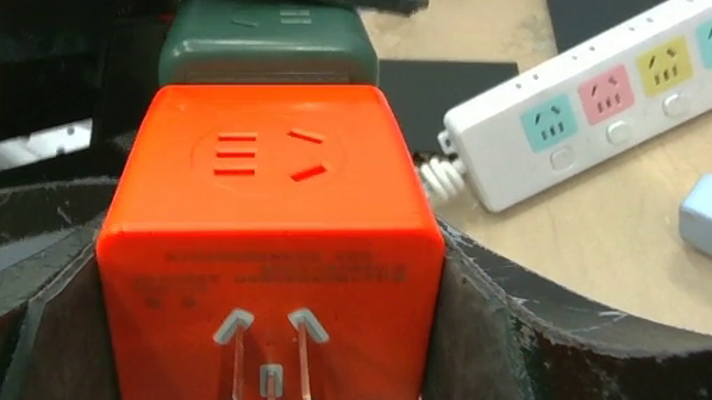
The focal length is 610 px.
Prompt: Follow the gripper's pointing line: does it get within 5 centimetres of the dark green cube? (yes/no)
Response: Yes

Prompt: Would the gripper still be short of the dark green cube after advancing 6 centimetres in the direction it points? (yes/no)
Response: No

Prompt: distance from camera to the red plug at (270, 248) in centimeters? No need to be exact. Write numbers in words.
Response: Ten centimetres

